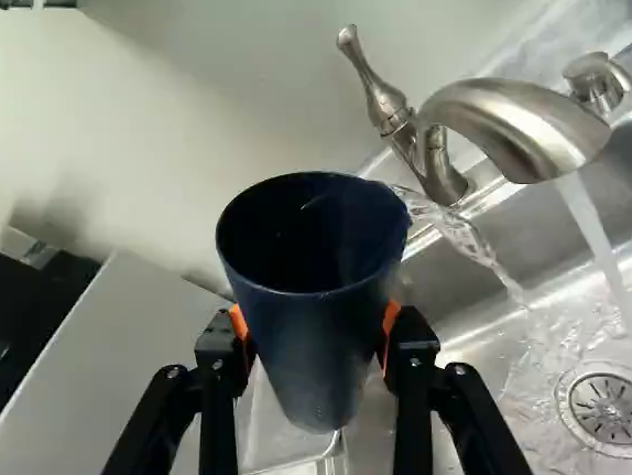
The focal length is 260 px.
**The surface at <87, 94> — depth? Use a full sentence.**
Along the camera's viewing axis, the surface at <87, 94> is 0.387 metres out.

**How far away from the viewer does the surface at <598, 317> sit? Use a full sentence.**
The camera is separated from the surface at <598, 317> by 0.369 metres.

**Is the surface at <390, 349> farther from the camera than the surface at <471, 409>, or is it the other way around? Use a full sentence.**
Of the two, the surface at <390, 349> and the surface at <471, 409>, the farther is the surface at <390, 349>.

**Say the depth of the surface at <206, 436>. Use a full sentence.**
The surface at <206, 436> lies at roughly 0.090 metres from the camera.

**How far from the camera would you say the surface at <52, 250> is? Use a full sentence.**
The surface at <52, 250> sits 0.442 metres from the camera.

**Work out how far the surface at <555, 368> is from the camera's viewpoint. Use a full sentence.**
The surface at <555, 368> sits 0.375 metres from the camera.

